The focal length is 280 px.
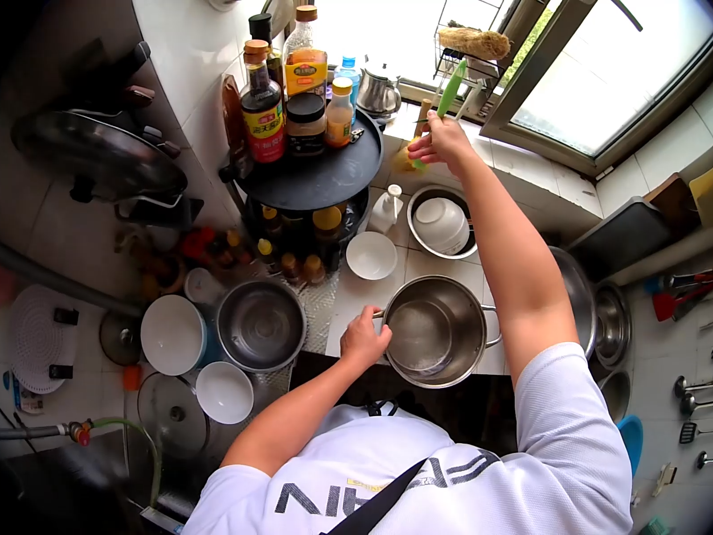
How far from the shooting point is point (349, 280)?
0.712m

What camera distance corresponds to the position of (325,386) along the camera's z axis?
1.410ft

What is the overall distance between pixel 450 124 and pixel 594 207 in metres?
0.700

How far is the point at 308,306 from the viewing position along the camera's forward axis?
691mm

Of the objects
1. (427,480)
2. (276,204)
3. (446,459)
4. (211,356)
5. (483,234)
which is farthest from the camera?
(211,356)

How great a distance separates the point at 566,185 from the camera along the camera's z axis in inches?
25.94

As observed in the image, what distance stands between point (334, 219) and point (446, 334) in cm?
41.8

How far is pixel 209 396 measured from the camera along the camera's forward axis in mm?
550

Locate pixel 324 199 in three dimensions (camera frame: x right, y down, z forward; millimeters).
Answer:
(-56, -116, 457)

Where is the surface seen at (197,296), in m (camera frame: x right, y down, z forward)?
(-0.383, 0.068, 0.580)

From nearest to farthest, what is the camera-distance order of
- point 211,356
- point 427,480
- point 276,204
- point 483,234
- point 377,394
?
point 427,480
point 483,234
point 276,204
point 211,356
point 377,394

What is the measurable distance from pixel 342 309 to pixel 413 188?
0.374 metres

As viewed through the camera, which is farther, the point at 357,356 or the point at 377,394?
the point at 377,394

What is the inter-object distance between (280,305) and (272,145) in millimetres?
402

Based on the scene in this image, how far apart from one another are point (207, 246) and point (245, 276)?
16.0 cm

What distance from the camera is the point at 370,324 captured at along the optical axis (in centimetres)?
52.8

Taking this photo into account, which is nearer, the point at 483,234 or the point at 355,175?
the point at 483,234

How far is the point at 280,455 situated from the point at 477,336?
501 millimetres

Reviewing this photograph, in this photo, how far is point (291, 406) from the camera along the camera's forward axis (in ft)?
1.255

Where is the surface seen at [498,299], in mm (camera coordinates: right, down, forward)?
(178, 40, 313)

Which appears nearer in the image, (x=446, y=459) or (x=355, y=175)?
(x=446, y=459)

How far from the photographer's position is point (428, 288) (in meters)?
0.672

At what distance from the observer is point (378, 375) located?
129.8 centimetres
